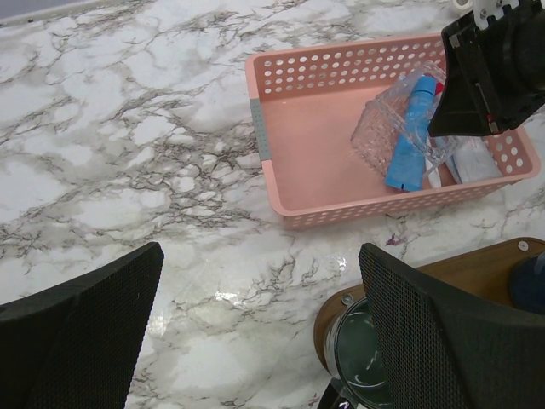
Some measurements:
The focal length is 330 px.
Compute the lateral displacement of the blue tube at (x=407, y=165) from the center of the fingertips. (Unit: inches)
It's 6.5 inches right.
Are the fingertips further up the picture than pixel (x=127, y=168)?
No.
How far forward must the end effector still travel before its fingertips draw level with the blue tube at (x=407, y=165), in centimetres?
The blue tube at (x=407, y=165): 21.6 centimetres.
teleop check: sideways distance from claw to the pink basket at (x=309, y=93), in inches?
Estimate: 2.2 inches right.
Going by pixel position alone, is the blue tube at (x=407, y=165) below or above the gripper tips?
The blue tube at (x=407, y=165) appears above the gripper tips in the image.
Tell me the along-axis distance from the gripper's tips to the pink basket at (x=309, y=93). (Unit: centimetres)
Still 34.5 centimetres.
